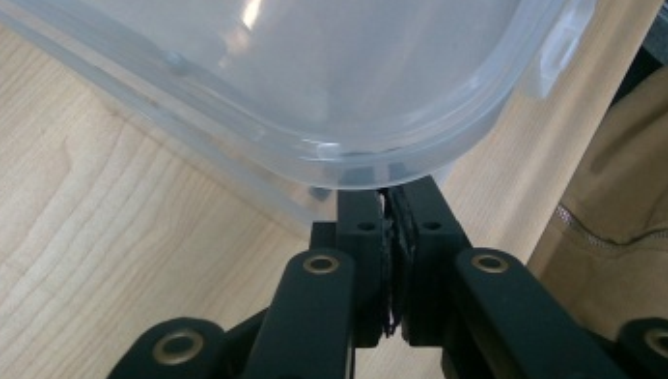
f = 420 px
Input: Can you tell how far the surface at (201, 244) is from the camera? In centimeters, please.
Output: 22.8 centimeters
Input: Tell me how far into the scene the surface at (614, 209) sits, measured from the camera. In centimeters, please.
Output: 28.7 centimeters
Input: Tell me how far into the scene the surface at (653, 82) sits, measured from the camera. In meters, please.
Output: 0.346 meters
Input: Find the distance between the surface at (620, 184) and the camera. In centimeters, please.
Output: 29.1 centimeters
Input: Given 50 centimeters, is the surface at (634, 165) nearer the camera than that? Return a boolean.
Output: True
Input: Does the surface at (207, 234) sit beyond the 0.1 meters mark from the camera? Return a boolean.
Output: True
